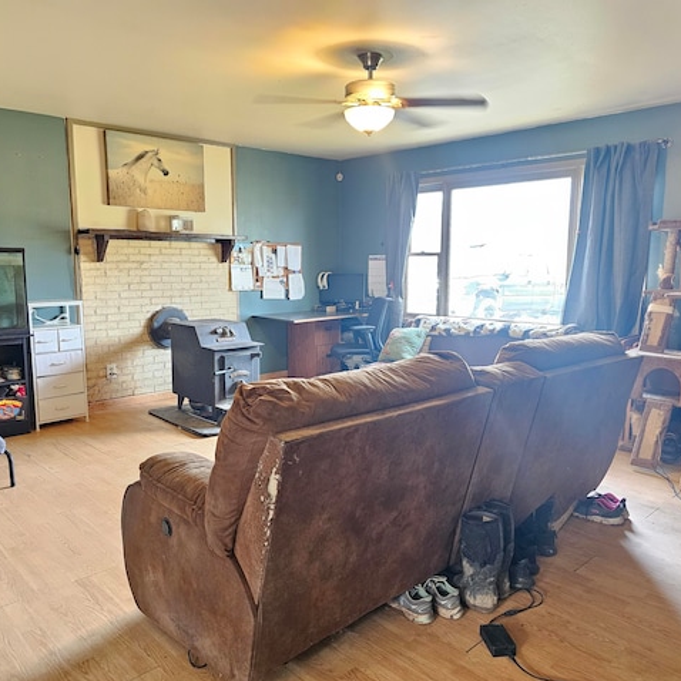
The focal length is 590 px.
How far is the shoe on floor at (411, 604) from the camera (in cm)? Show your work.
Edges: (391, 607), (424, 584)
Real size parallel to the image plane: about 14.9 cm
Size in pixels = sqrt((424 - 391)^2 + (607 - 584)^2) = 40 px
Depth = focal length * real size / size in pixels = 590 * 14.9 / 40 = 219.8 cm
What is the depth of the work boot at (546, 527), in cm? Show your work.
Edges: (546, 500), (548, 557)
Real size parallel to the image plane: about 25.7 cm
Size in pixels = sqrt((548 - 546)^2 + (557 - 500)^2) = 57 px
Depth = focal length * real size / size in pixels = 590 * 25.7 / 57 = 266.0 cm
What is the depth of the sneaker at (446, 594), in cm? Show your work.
Edges: (436, 575), (455, 619)
Real size parallel to the image plane: about 17.9 cm
Size in pixels = sqrt((455 - 436)^2 + (619 - 575)^2) = 48 px
Depth = focal length * real size / size in pixels = 590 * 17.9 / 48 = 220.0 cm
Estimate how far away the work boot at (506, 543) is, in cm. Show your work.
Edges: (493, 499), (510, 594)
Real size parallel to the image plane: about 37.3 cm
Size in pixels = sqrt((510 - 493)^2 + (594 - 499)^2) = 97 px
Depth = focal length * real size / size in pixels = 590 * 37.3 / 97 = 226.9 cm
